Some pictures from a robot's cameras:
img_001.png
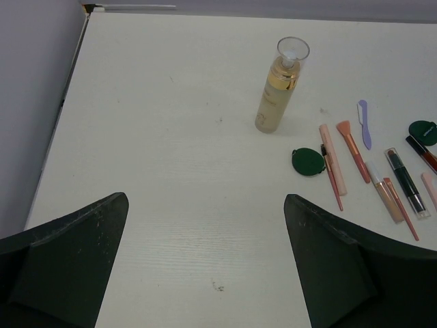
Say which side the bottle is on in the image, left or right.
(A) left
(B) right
(B)
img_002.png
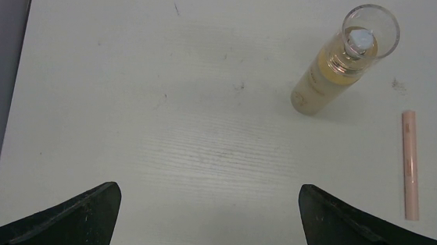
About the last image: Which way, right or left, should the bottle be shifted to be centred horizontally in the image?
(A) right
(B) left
(B)
